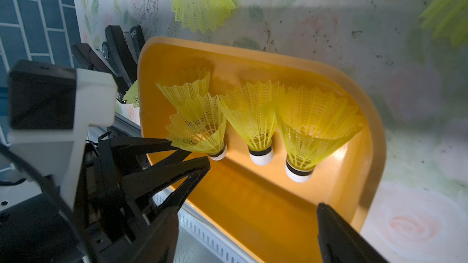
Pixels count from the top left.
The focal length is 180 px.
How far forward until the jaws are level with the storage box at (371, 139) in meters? Approximately 0.015 m.
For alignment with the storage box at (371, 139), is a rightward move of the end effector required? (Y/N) Y
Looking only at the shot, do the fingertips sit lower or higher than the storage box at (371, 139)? The fingertips are lower in the shot.
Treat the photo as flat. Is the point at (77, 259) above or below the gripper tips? The point at (77, 259) appears below the gripper tips in the photo.
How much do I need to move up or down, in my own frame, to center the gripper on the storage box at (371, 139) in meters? Should be 0.033 m up.
